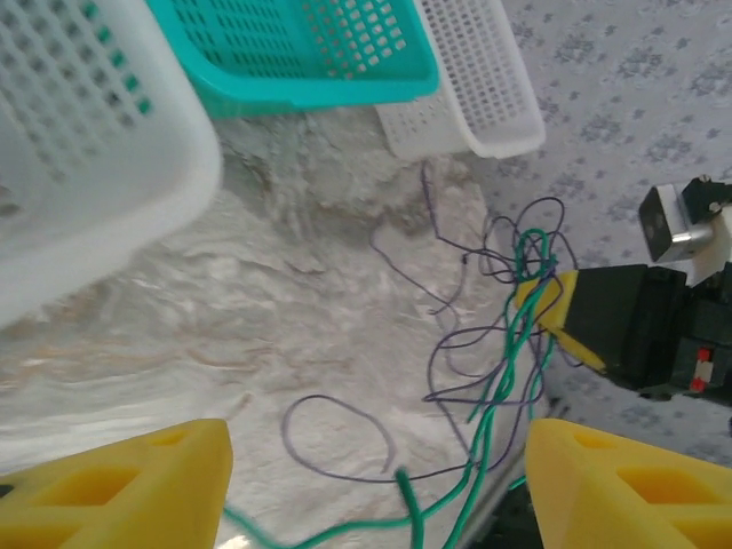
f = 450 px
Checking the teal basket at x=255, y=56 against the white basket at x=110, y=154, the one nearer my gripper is the white basket.
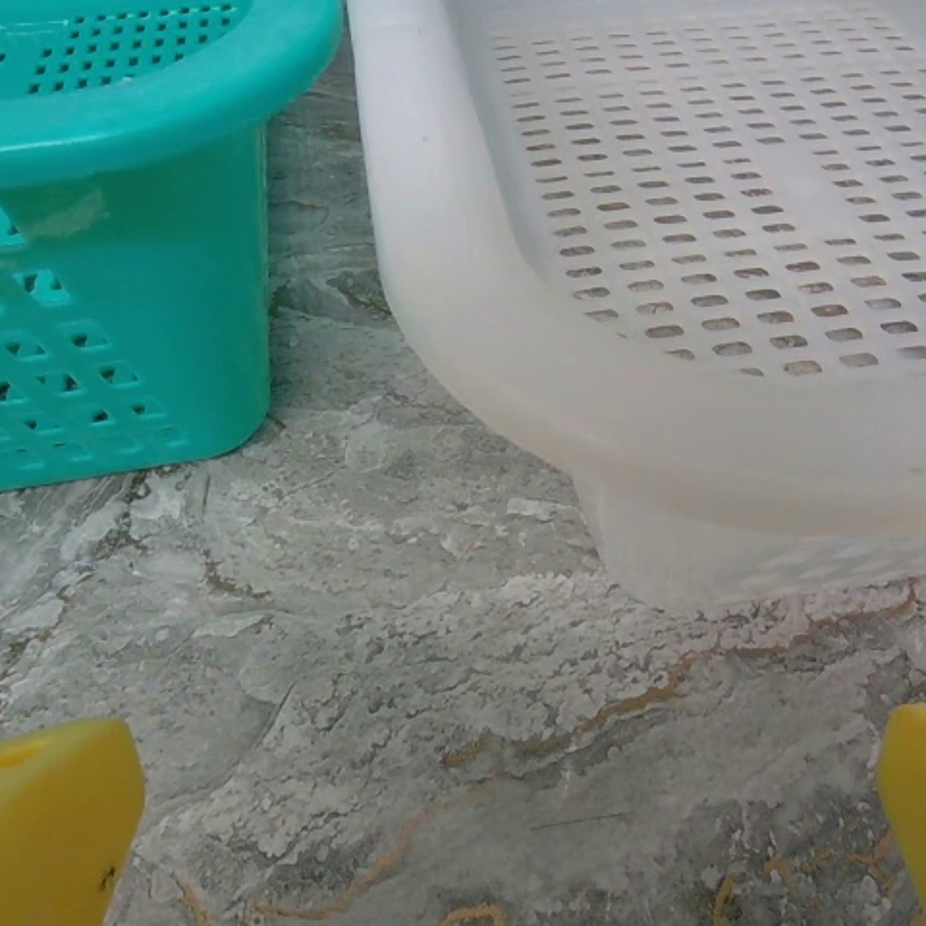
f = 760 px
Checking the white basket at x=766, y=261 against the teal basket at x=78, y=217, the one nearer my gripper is the teal basket.
